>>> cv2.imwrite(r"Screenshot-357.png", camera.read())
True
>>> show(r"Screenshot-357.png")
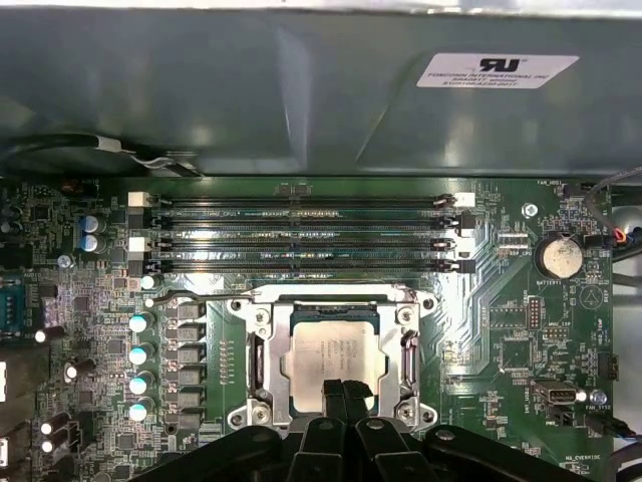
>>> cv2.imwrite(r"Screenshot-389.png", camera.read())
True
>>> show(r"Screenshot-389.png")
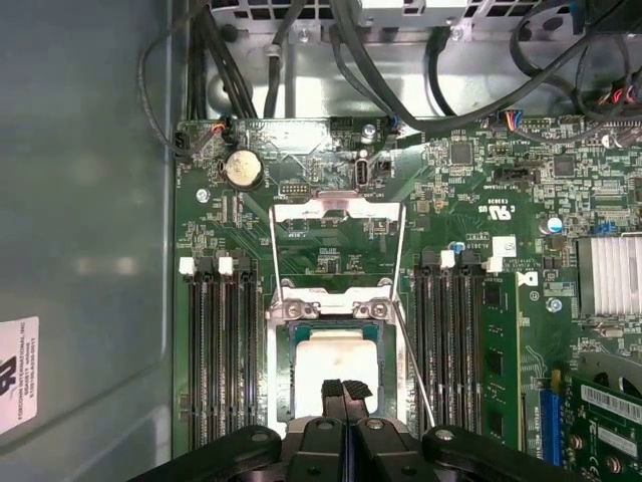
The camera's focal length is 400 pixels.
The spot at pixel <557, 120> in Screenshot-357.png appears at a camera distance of 11.9 cm.
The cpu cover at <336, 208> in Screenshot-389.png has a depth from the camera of 21.8 cm.
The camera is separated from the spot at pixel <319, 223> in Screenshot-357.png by 19.4 cm.
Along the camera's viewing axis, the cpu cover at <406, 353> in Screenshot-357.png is 19.0 cm out.
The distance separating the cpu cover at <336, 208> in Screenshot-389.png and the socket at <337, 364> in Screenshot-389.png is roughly 8.3 cm.
